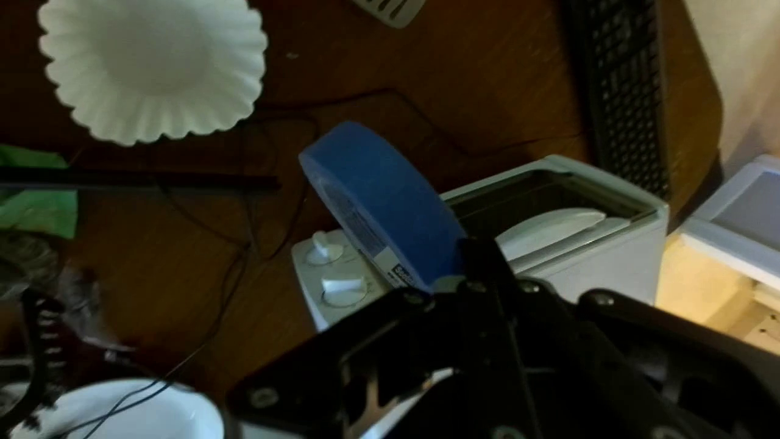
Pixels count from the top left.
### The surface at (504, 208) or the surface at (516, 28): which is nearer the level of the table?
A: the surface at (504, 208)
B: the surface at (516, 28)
B

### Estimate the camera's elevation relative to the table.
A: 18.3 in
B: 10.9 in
A

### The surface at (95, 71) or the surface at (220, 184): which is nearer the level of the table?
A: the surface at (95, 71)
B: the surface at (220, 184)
A

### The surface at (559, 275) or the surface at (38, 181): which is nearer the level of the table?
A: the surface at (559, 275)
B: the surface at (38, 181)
B

